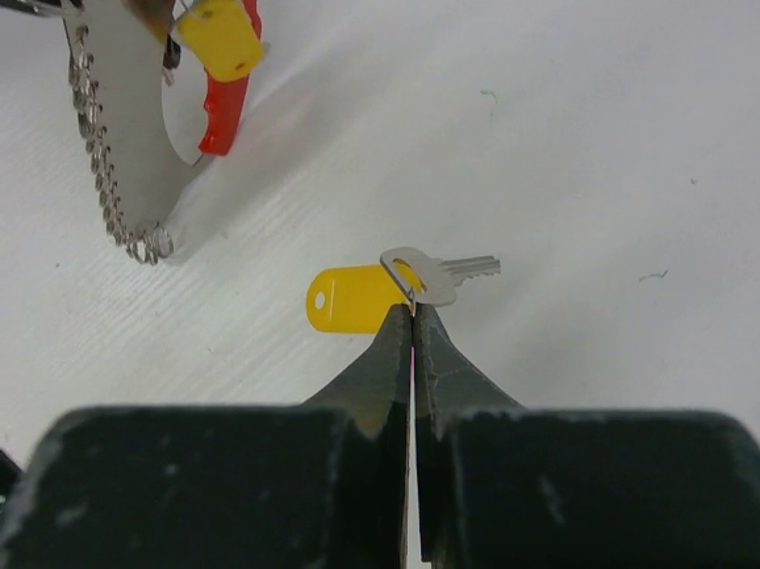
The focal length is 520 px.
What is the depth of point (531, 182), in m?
0.28
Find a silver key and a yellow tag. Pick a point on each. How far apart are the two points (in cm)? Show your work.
Silver key: at (439, 276), depth ≈ 16.0 cm
Yellow tag: at (214, 29), depth ≈ 17.3 cm
Gap across the image ≈ 11.3 cm
Depth gap = 17.3 - 16.0 = 1.3 cm
Straight-line distance = √(gap across the image² + depth gap²) = √(11.3² + 1.3²) = 11.4 cm
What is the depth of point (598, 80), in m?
0.28
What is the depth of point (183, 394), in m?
0.26
